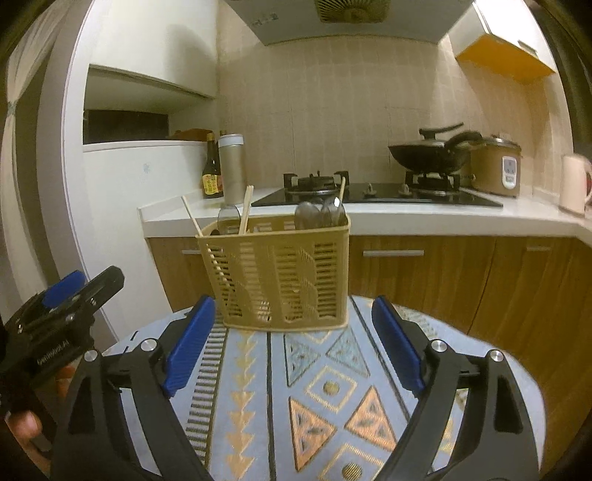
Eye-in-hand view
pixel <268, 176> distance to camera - 108.1 centimeters.
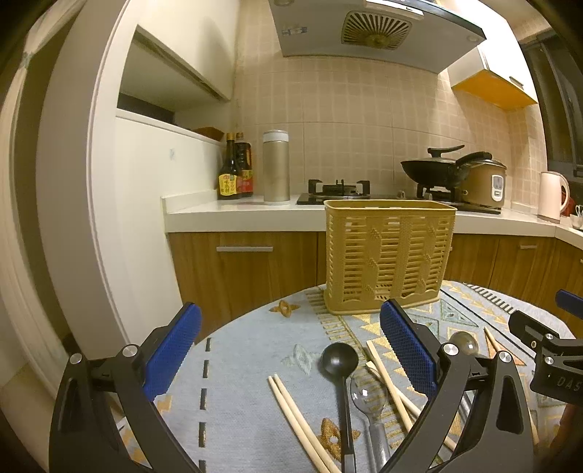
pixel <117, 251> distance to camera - 35.7 centimeters.
